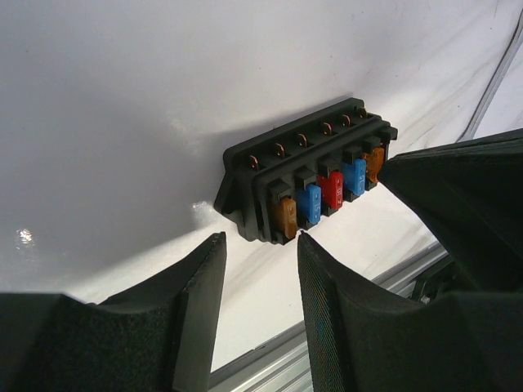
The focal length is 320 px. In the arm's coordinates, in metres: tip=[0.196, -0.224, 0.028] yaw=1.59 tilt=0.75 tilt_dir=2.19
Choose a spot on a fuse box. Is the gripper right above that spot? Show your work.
Fuse box: pixel (292, 175)
Going straight down, the gripper lands at: (230, 221)
Offset right in the image ≈ 0.022 m
Offset up in the image ≈ 0.026 m
Image right, in the arm's axes = (cos(yaw), sin(yaw)) = (cos(1.59), sin(1.59)) = (-0.019, 1.000)
Image up, in the arm's axes = (-sin(yaw), cos(yaw)) = (-1.000, -0.019)
Move = offset right × image right + offset up × image up = 0.022 × (-0.019, 1.000) + 0.026 × (-1.000, -0.019) = (-0.026, 0.022) m
Goal = tip + move = (0.196, -0.224) + (-0.026, 0.022) = (0.170, -0.202) m
Length of the move = √((-0.026)² + 0.022²) = 0.034 m
Lined up (within 0.02 m)? 0.034 ≥ 0.02, so no
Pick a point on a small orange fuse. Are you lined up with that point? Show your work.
Small orange fuse: pixel (374, 159)
Going straight down, the gripper lands at: (230, 221)
Offset right in the image ≈ 0.074 m
Offset up in the image ≈ 0.024 m
Image right, in the arm's axes = (cos(yaw), sin(yaw)) = (cos(1.59), sin(1.59)) = (-0.019, 1.000)
Image up, in the arm's axes = (-sin(yaw), cos(yaw)) = (-1.000, -0.019)
Move = offset right × image right + offset up × image up = 0.074 × (-0.019, 1.000) + 0.024 × (-1.000, -0.019) = (-0.025, 0.074) m
Goal = tip + move = (0.196, -0.224) + (-0.025, 0.074) = (0.171, -0.150) m
Length of the move = √((-0.025)² + 0.074²) = 0.078 m
Lined up (within 0.02 m)? 0.078 ≥ 0.02, so no
